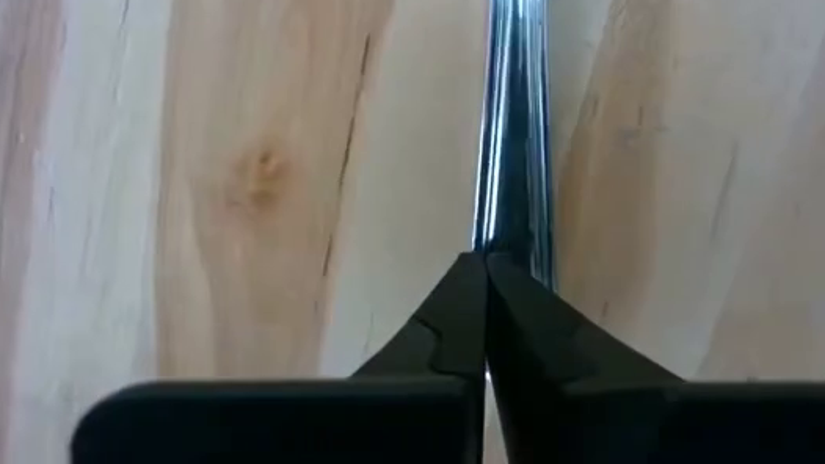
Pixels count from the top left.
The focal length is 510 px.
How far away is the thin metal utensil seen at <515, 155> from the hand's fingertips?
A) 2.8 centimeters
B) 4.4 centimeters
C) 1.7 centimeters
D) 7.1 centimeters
A
